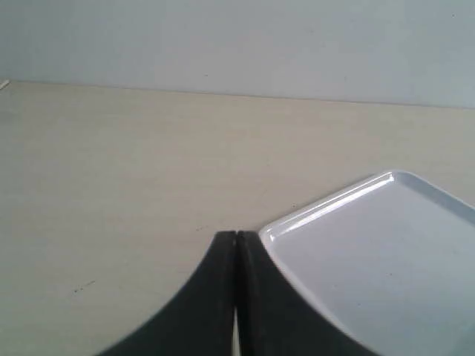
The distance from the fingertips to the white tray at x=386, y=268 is 28.8 centimetres.
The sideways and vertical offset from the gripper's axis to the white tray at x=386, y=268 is 14.4 centimetres right and 15.1 centimetres down.
